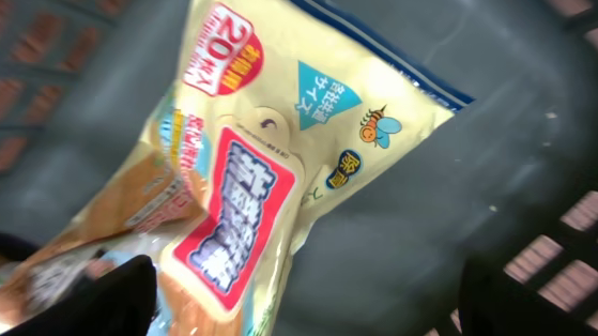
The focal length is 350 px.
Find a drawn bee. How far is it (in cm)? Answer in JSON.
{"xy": [380, 125], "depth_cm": 16.3}
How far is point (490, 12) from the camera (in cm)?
16.5
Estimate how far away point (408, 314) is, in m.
0.199
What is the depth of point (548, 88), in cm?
17.0
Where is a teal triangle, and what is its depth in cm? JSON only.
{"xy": [327, 97], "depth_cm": 15.6}
